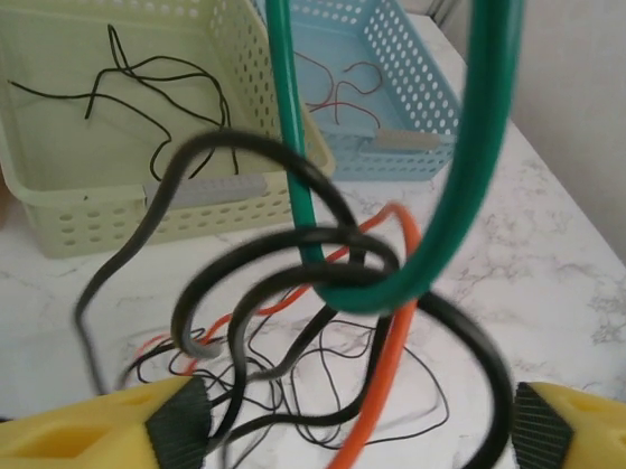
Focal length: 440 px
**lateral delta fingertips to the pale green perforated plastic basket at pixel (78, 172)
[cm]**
About 22.2 cm left.

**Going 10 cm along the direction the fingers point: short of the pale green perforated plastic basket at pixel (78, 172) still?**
yes

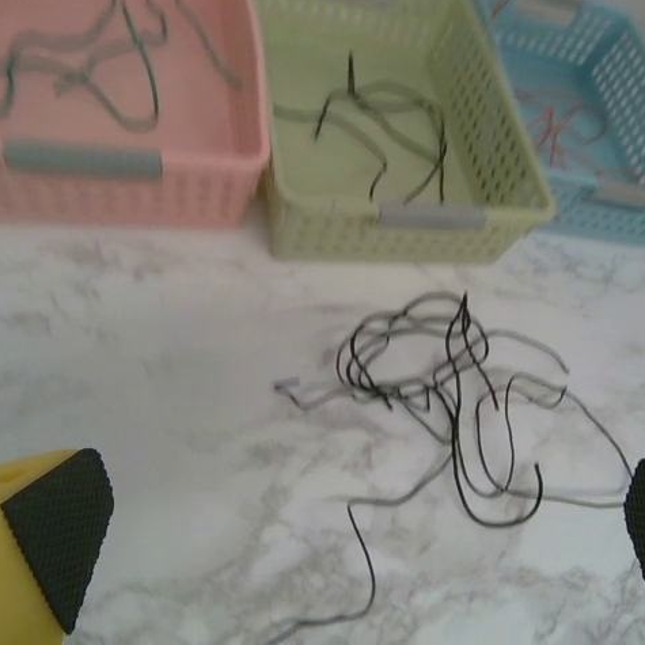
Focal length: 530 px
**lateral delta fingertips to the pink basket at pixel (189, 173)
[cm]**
About 11.2 cm left.

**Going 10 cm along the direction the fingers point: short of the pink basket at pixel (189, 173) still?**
yes

